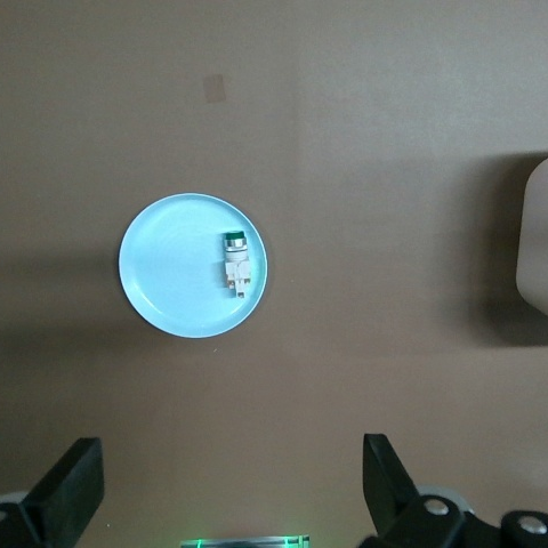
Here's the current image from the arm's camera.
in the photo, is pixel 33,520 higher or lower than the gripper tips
Lower.

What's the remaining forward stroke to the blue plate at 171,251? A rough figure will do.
About 41 centimetres.

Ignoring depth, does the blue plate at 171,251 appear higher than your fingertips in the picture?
Yes.

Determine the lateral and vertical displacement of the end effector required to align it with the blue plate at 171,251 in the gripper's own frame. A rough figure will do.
Left: 11 centimetres, then up: 6 centimetres.

